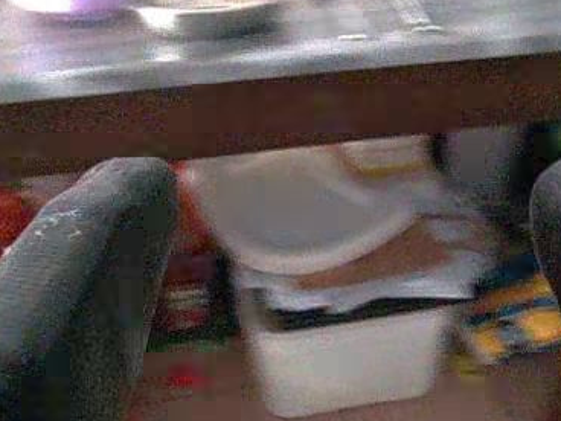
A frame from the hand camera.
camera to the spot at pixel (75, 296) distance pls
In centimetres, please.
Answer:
approximately 6.5 centimetres
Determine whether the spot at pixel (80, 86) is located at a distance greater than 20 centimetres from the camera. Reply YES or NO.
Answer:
YES
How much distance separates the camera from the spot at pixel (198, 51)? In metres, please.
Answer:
approximately 0.448 metres
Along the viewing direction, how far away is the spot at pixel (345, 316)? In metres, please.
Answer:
approximately 0.914 metres
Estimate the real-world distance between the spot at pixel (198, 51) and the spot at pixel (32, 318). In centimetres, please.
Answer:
approximately 40.8 centimetres
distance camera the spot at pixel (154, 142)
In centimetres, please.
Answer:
approximately 48.8 centimetres
